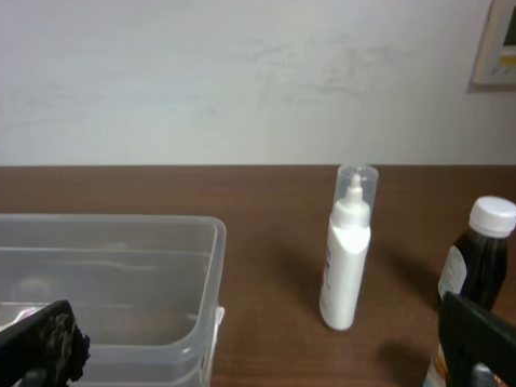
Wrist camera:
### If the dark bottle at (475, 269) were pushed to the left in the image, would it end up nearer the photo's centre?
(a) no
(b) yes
b

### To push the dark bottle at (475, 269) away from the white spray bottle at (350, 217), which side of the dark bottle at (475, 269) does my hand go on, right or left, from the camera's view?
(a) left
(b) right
a

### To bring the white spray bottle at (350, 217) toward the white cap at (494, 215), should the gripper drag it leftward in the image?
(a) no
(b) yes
a

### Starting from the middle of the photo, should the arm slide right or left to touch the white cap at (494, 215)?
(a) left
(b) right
b

